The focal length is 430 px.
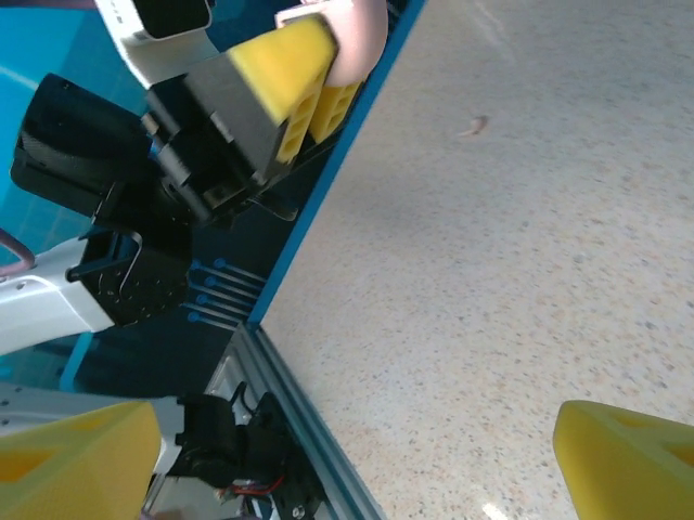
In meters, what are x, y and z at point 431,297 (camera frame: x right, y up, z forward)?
(0.086, -0.034, 0.444)

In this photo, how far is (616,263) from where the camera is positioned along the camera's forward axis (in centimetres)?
31.0

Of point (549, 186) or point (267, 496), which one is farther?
point (267, 496)

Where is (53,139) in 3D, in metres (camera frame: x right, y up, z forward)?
(-0.167, 0.071, 0.238)

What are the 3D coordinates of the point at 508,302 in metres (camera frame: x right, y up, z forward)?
(0.139, -0.033, 0.369)

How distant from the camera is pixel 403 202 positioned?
0.541 meters

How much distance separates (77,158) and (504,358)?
337mm

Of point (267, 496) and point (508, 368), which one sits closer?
point (508, 368)

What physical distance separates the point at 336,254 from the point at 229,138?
42.8 centimetres

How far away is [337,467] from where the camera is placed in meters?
0.459

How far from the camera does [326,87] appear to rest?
0.183 metres

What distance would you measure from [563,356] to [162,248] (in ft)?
0.985

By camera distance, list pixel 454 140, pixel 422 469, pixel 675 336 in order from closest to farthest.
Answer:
1. pixel 675 336
2. pixel 422 469
3. pixel 454 140

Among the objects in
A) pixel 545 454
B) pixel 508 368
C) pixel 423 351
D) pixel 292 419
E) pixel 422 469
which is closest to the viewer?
pixel 545 454

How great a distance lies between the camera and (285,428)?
55.0 cm

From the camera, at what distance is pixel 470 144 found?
482mm

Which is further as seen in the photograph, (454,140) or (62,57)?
(62,57)

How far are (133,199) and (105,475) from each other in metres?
0.239

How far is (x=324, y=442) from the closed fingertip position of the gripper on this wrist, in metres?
0.433

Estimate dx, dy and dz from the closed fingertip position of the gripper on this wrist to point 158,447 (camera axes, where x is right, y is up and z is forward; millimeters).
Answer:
(-45, -8, 4)

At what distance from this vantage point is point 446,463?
359 millimetres

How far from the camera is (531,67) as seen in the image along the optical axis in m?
0.448

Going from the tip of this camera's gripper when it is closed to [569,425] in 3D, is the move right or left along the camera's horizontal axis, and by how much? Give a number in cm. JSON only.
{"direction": "right", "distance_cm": 4.5}

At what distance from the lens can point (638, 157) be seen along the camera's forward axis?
325 millimetres

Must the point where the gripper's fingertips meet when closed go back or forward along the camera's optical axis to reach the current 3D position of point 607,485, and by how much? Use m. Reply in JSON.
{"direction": "back", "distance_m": 0.017}

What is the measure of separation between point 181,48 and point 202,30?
0.014 metres

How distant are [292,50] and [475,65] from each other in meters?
0.438
